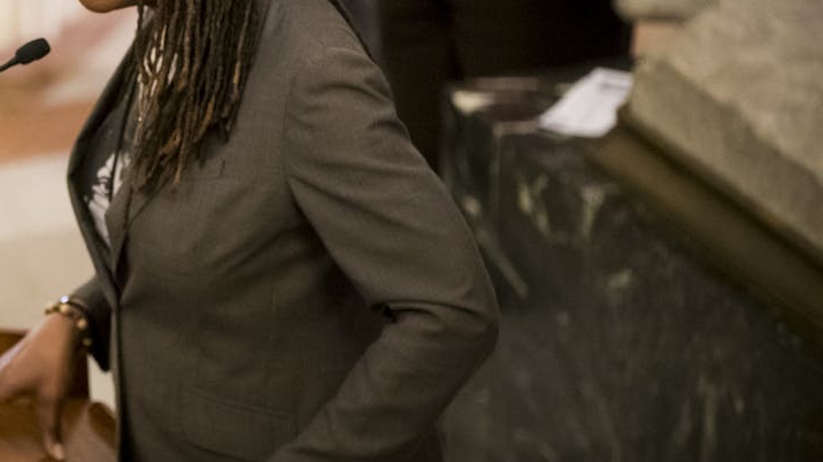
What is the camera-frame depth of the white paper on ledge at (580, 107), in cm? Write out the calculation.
Edge pixels: (562, 136), (627, 71)
Physical size across the view ~ 12.6 cm
Size in the image = sqrt((627 - 562)**2 + (136 - 71)**2) = 92 px
Focal length ~ 4260 px
Distance from the camera = focal length * physical size / size in the image = 4260 * 12.6 / 92 = 583.4 cm
